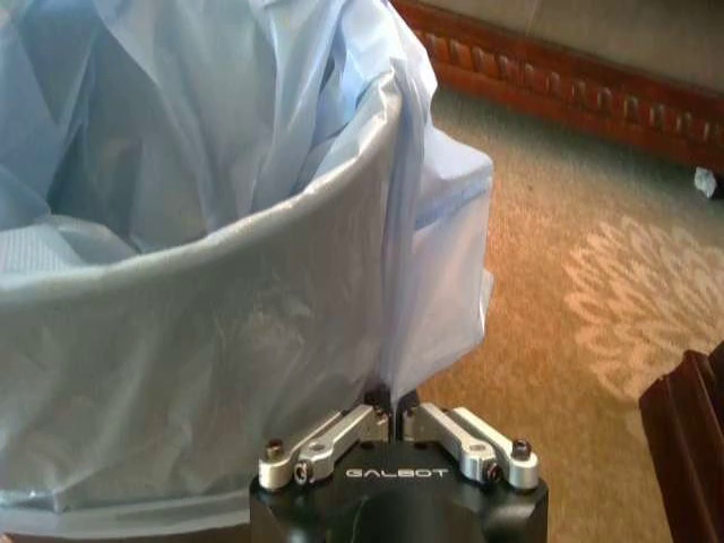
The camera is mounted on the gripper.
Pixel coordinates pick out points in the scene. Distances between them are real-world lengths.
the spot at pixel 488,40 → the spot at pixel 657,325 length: 39 cm
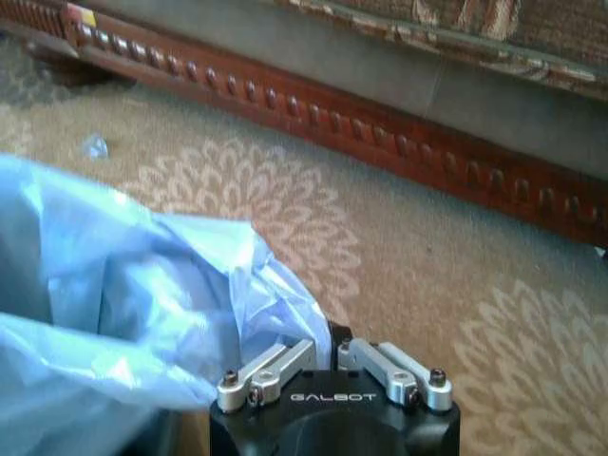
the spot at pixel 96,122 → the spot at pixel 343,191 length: 54 cm
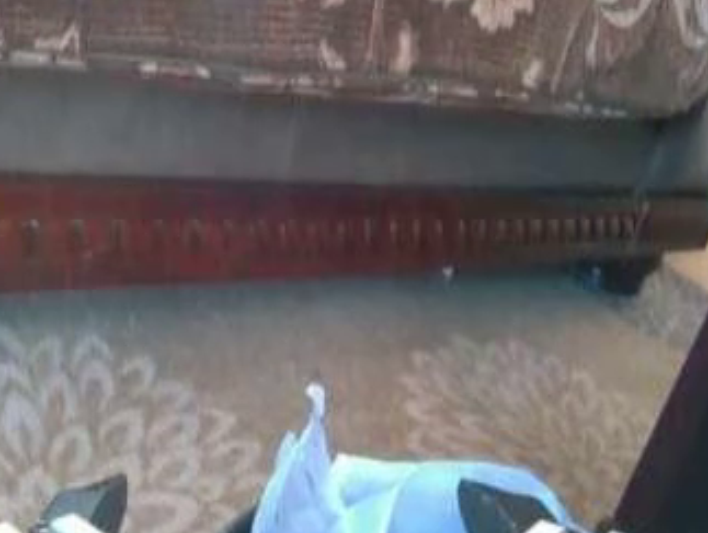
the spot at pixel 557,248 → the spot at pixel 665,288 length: 48 cm
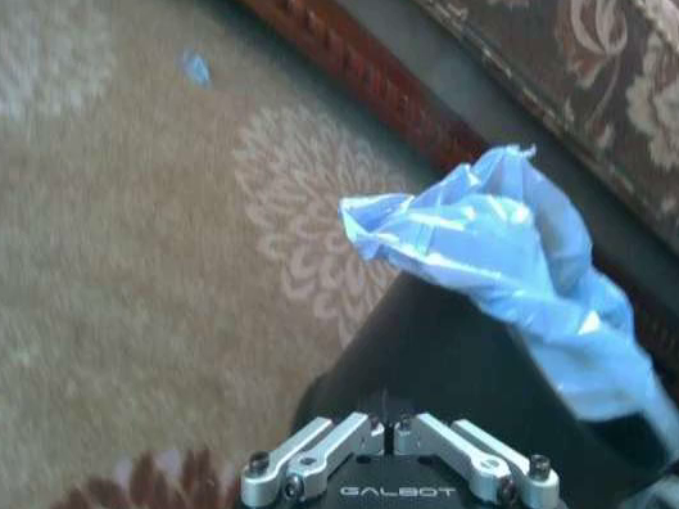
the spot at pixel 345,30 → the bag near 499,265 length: 56 cm
